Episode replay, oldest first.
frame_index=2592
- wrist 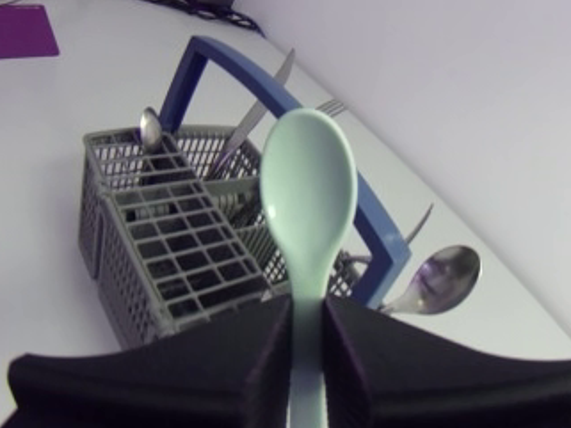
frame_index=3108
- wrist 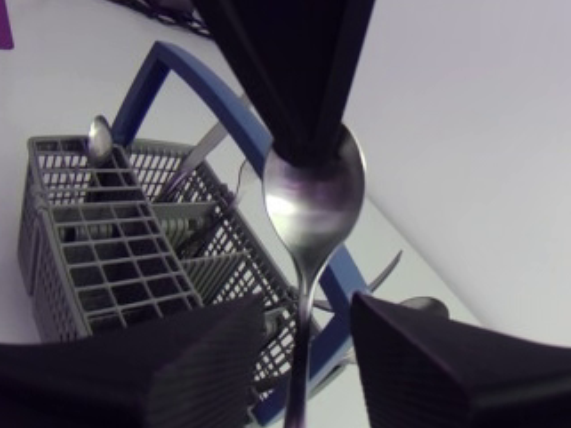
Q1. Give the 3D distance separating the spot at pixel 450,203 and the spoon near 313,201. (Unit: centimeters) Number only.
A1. 64.7

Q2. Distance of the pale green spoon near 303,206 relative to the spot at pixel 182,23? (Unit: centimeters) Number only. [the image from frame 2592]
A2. 89.5

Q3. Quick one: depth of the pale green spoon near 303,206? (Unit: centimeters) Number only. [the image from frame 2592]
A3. 10.2

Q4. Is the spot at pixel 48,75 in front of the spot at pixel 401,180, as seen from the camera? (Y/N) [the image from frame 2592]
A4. Y

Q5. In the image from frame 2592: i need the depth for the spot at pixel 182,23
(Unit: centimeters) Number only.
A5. 84.3

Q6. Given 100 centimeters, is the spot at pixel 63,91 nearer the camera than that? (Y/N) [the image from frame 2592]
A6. Y

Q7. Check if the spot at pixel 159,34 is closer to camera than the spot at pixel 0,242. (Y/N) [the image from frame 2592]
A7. N

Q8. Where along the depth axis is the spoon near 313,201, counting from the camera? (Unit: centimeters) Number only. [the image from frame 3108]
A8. 10.9

